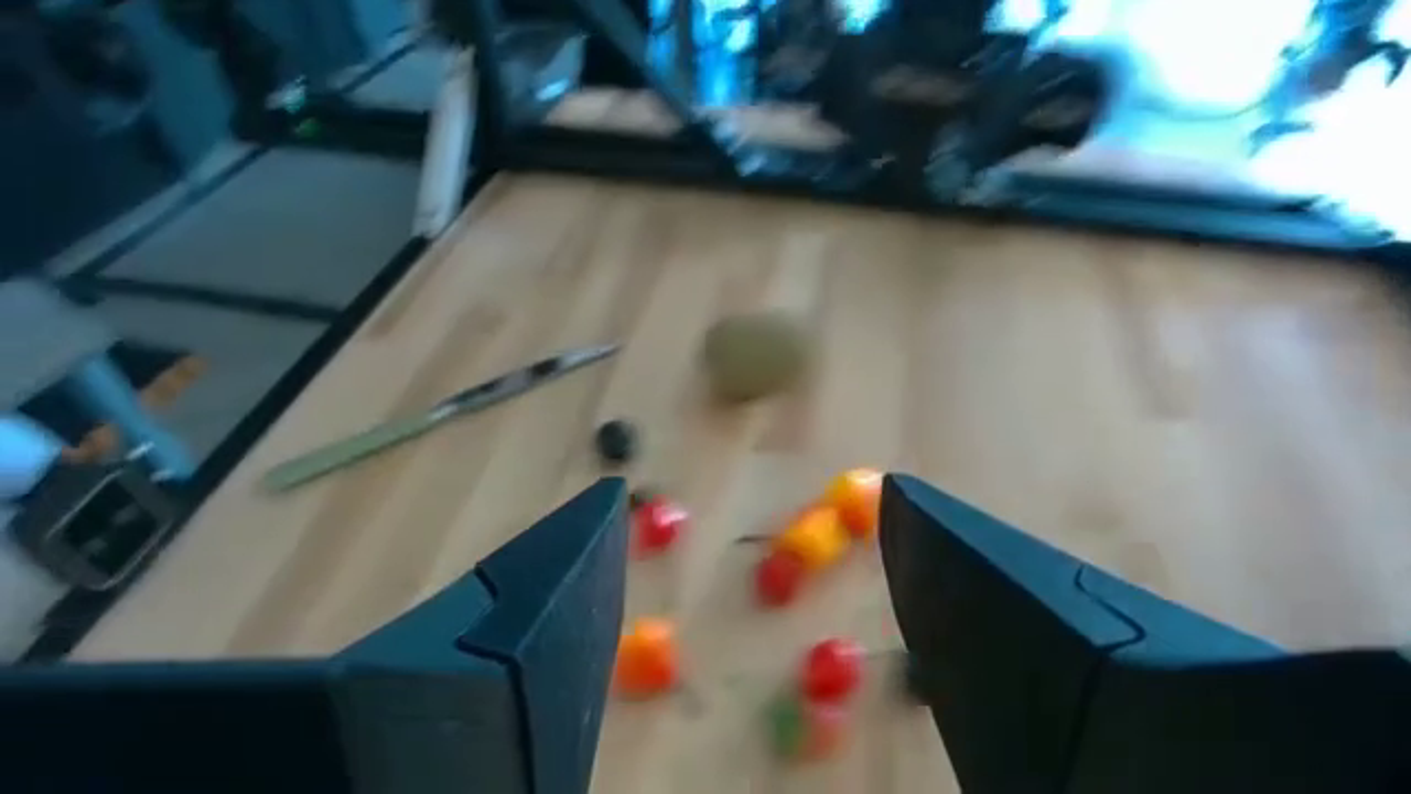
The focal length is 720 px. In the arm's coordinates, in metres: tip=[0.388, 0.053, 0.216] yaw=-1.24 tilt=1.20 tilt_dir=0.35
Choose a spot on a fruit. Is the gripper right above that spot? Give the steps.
Fruit: at (805, 541)
Where the gripper would land: below the image
Offset right in the image ≈ 0.031 m
Offset up in the image ≈ 0.139 m
Image right, in the arm's axes = (cos(yaw), sin(yaw)) = (cos(-1.24), sin(-1.24)) = (0.325, -0.946)
Image up, in the arm's axes = (-sin(yaw), cos(yaw)) = (0.946, 0.325)
Move = offset right × image right + offset up × image up = 0.031 × (0.325, -0.946) + 0.139 × (0.946, 0.325) = (0.142, 0.016) m
Target = tip + move = (0.388, 0.053) + (0.142, 0.016) = (0.530, 0.069) m
Length of the move = √(0.142² + 0.016²) = 0.143 m
Lined up (within 0.02 m)? 0.143 ≥ 0.02, so no
